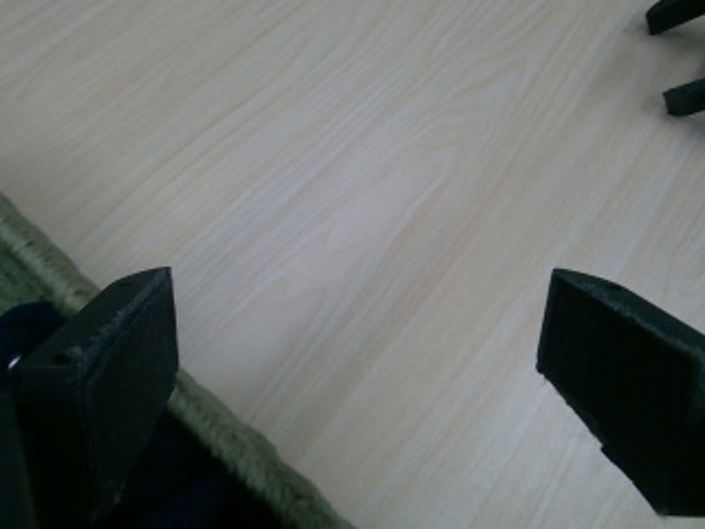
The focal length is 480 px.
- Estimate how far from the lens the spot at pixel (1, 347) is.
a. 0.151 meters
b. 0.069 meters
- a
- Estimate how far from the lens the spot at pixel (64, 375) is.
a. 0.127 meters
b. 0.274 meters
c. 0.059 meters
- c
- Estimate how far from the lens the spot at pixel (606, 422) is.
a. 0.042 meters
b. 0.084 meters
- b
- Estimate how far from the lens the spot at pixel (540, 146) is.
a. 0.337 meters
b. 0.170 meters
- a
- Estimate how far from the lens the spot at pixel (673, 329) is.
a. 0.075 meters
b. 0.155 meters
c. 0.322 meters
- a
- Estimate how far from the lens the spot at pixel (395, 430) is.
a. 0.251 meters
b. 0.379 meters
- a
